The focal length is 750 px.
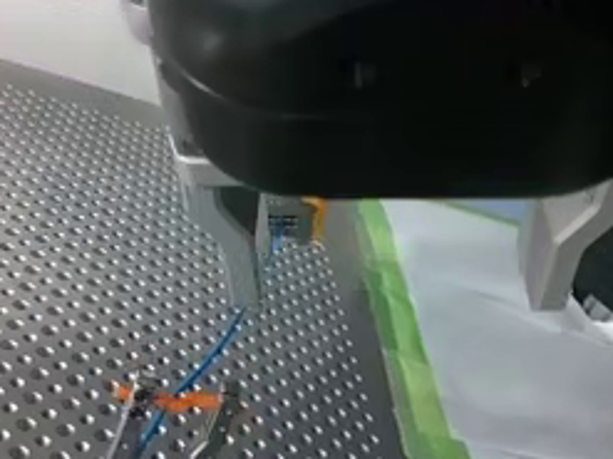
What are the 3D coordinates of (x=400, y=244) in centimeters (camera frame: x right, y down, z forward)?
(9.6, 1.5, 76.3)

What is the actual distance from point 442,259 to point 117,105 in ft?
1.227

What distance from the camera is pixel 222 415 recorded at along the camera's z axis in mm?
223

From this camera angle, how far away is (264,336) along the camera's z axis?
54.5 centimetres

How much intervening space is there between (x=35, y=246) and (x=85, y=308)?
7.3cm

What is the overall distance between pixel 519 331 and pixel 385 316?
163mm

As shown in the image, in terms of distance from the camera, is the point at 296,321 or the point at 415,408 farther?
the point at 296,321

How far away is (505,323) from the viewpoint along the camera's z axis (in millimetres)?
711

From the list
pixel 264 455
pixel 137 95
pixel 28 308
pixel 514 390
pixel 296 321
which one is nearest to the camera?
pixel 264 455

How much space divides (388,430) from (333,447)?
47 mm

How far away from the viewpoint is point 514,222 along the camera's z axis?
3.109ft

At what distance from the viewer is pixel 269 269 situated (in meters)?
0.625

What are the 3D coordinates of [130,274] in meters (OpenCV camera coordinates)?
(-0.127, 0.033, 0.552)

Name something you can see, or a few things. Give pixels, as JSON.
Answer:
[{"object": "cable", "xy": [212, 356]}]

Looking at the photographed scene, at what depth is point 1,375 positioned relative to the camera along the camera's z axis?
426 mm

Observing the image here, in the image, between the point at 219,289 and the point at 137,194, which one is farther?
the point at 137,194

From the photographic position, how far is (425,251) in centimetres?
77.1

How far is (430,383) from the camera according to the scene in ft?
1.861
